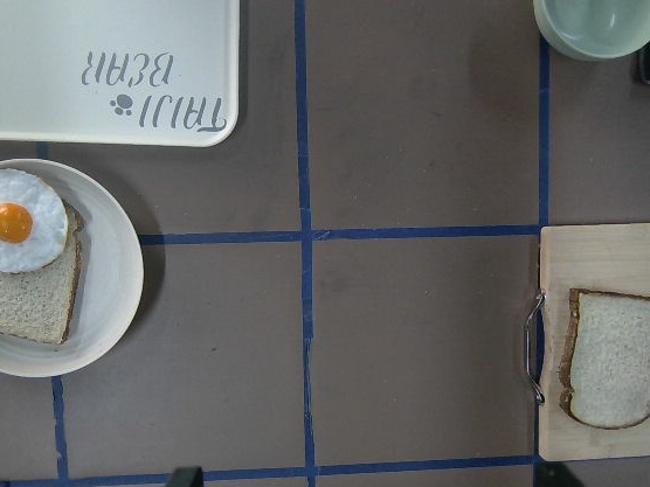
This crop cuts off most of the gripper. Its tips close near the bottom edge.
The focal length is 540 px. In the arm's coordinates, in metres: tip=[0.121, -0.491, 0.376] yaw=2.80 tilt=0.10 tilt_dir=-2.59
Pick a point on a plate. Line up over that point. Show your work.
Plate: pixel (110, 280)
Going straight down, the gripper lands at: (314, 327)
Error right in the image: about -0.192 m
Error up in the image: about 0.052 m
Image right, in the arm's axes = (cos(yaw), sin(yaw)) = (cos(2.80), sin(2.80)) = (-0.942, 0.335)
Image up, in the arm's axes = (-sin(yaw), cos(yaw)) = (-0.335, -0.942)
Move = error right * image right + error up * image up = -0.192 * (-0.942, 0.335) + 0.052 * (-0.335, -0.942) = (0.163, -0.113) m
Target = tip + move = (0.121, -0.491) + (0.163, -0.113) = (0.284, -0.604) m
Length of the move = sqrt(0.163^2 + (-0.113)^2) = 0.198 m
Lined up before the move (within 0.02 m)? 0.198 >= 0.02, so no
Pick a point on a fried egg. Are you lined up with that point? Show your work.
Fried egg: pixel (14, 221)
Going straight down, the gripper lands at: (314, 327)
Error right in the image: about -0.264 m
Error up in the image: about 0.108 m
Image right, in the arm's axes = (cos(yaw), sin(yaw)) = (cos(2.80), sin(2.80)) = (-0.942, 0.335)
Image up, in the arm's axes = (-sin(yaw), cos(yaw)) = (-0.335, -0.942)
Move = error right * image right + error up * image up = -0.264 * (-0.942, 0.335) + 0.108 * (-0.335, -0.942) = (0.213, -0.190) m
Target = tip + move = (0.121, -0.491) + (0.213, -0.190) = (0.334, -0.681) m
Length of the move = sqrt(0.213^2 + (-0.190)^2) = 0.285 m
Lined up (within 0.02 m)? 0.285 >= 0.02, so no
